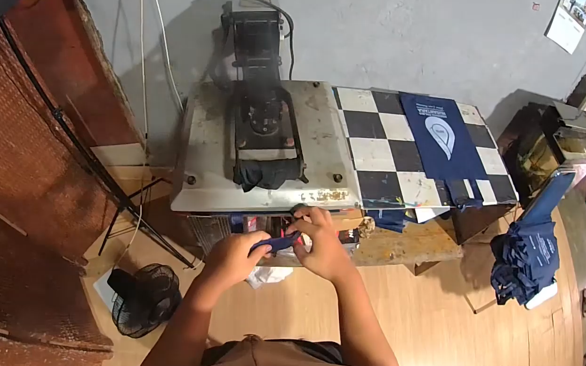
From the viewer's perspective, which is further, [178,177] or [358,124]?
[358,124]

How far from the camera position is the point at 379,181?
85.7 centimetres

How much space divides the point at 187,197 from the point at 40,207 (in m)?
0.982

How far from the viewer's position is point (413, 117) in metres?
1.038

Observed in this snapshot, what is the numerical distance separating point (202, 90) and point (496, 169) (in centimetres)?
111.6

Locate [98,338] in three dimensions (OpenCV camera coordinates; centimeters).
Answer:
(-90.0, 76.7, 100.1)

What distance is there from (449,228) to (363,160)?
31.44 inches

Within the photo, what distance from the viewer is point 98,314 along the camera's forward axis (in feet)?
4.004

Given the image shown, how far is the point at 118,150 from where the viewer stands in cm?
153.4

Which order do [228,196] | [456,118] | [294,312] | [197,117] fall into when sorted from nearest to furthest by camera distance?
[228,196], [197,117], [456,118], [294,312]

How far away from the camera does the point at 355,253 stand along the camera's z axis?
1.192 m

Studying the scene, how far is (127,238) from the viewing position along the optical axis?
144.4cm

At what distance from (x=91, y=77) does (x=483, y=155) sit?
174.8 cm

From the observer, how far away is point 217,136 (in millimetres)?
607

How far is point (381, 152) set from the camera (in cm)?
90.3

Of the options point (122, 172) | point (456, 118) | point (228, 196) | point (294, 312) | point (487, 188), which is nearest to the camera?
point (228, 196)

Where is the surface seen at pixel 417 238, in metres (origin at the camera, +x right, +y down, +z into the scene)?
(0.605, 0.263, 1.285)

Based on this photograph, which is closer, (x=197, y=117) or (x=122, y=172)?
(x=197, y=117)

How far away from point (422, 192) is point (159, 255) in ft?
4.396

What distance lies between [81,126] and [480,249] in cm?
278.4

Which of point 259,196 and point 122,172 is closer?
point 259,196

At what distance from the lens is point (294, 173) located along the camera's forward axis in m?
0.490

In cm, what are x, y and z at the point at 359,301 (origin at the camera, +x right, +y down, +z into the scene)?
(11.3, 19.0, 43.4)
